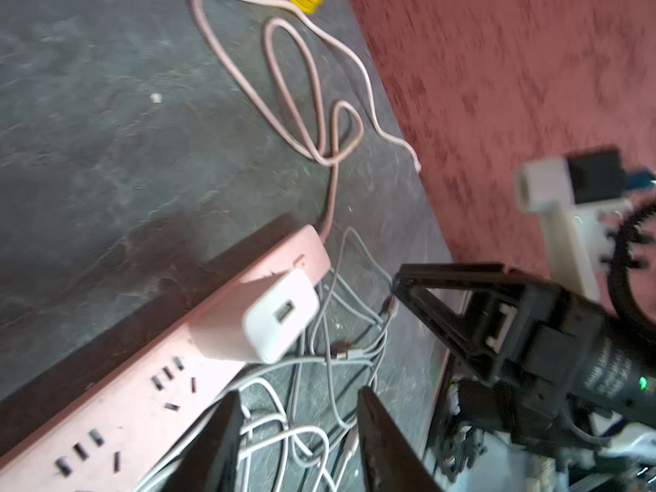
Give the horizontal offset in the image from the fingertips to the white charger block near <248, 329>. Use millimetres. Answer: 22 millimetres left, more or less.
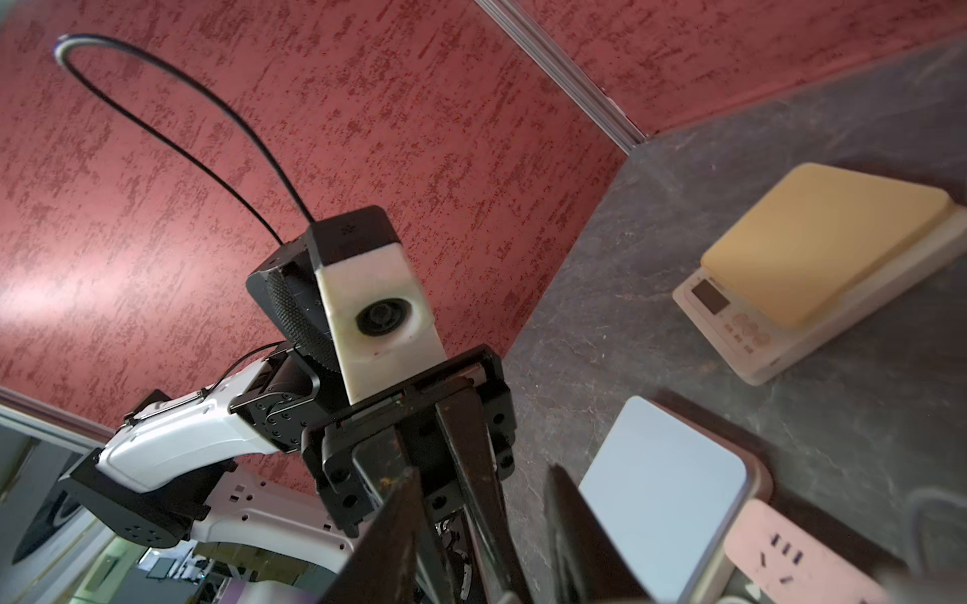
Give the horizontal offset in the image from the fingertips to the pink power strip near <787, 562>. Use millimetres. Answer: 193 millimetres right, more or less.
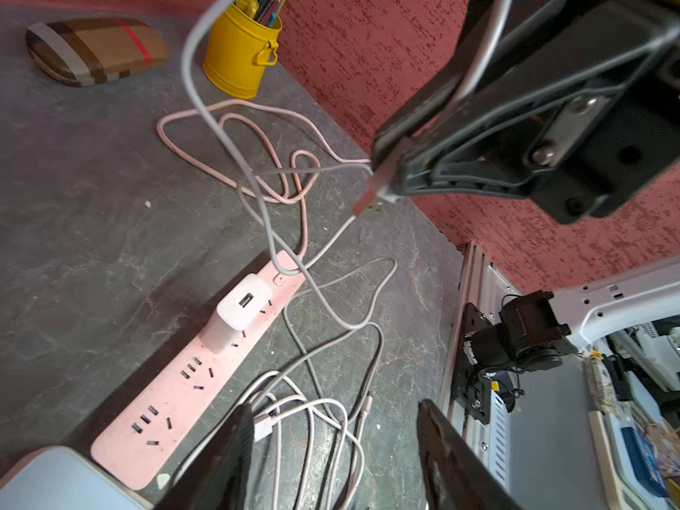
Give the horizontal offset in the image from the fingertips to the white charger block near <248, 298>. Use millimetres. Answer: 68 millimetres left, more or less.
